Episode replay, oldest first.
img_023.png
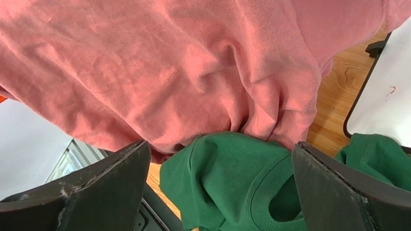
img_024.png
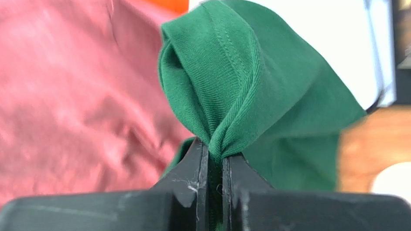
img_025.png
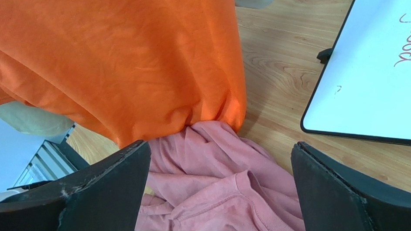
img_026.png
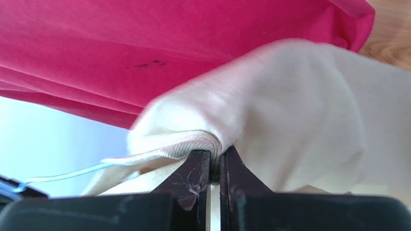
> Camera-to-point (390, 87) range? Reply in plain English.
Roughly 21.8 cm.
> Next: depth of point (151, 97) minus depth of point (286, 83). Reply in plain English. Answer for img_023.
It's 7.8 cm farther away.
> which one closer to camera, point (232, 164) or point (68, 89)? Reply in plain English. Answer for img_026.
Point (232, 164) is nearer the lens.
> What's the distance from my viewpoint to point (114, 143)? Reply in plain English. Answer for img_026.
It's roughly 80.5 cm from the lens.
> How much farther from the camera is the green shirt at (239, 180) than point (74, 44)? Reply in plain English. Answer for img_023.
That's about 6.9 cm.
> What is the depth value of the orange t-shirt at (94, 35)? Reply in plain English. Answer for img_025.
Somewhere near 32.8 cm.
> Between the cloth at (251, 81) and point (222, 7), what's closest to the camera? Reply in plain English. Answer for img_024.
Going with the cloth at (251, 81).
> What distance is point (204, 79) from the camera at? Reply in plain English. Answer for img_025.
I'd say 41.0 cm.
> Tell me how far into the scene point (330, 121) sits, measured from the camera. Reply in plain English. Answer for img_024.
It's about 17.0 cm away.
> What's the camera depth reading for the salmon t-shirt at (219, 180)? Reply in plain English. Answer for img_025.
Around 41.0 cm.
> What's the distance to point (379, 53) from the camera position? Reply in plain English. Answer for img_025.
About 35.8 cm.
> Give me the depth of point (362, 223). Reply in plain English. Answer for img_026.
Point (362, 223) sits about 3.1 cm away.
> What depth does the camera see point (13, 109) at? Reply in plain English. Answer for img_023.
71.1 cm or so.
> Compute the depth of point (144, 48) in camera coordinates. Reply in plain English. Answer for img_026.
I'd estimate 27.2 cm.
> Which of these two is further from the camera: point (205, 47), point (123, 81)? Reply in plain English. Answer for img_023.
Point (123, 81), I'd say.
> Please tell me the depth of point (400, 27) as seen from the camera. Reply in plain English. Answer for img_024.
Roughly 44.6 cm.
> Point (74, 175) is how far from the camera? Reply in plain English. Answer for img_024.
That's 41.9 cm.
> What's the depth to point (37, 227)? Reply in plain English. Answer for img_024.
About 3.3 cm from the camera.
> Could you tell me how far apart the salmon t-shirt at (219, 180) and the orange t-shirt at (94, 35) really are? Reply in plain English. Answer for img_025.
That's roughly 25.1 cm.
